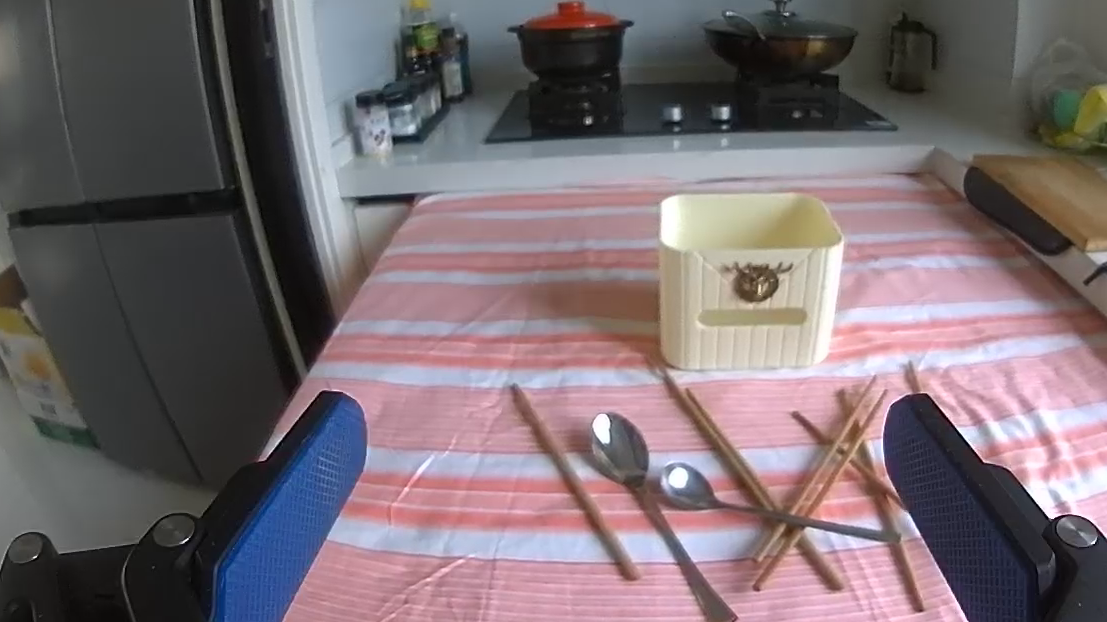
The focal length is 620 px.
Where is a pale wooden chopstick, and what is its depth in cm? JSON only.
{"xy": [546, 442], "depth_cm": 48.1}
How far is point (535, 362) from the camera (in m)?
0.579
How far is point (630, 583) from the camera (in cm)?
35.1
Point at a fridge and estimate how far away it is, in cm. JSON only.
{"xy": [146, 266], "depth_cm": 97.3}
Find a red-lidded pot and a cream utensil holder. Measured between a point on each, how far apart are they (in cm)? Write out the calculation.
Red-lidded pot: pixel (574, 40), depth ≈ 114.0 cm
Cream utensil holder: pixel (752, 266), depth ≈ 51.2 cm
Difference across the image ≈ 43.2 cm
Depth difference = 114.0 - 51.2 = 62.8 cm
Straight-line distance = √(difference across the image² + depth difference²) = √(43.2² + 62.8²) = 76.2 cm
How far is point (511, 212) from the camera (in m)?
0.911
